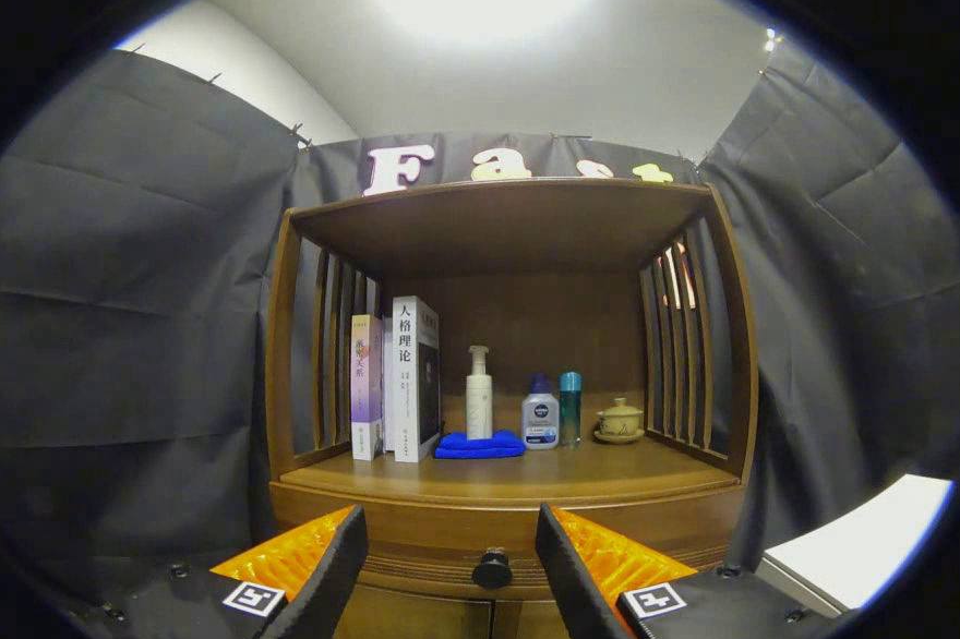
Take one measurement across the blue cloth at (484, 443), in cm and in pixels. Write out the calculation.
True size ≈ 12.6 cm
Edge pixels: (437, 446), (522, 442)
Size in pixels = √((522 - 437)² + (446 - 442)²) = 85 px
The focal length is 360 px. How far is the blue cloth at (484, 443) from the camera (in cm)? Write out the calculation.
Distance from the camera = focal length × true size / size in pixels = 360 × 12.6 / 85 = 53.4 cm
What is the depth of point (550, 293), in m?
0.673
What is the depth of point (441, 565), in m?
0.323
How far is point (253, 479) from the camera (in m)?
0.803
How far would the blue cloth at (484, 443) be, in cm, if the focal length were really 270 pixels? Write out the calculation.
Distance from the camera = focal length × true size / size in pixels = 270 × 12.6 / 85 = 40.0 cm
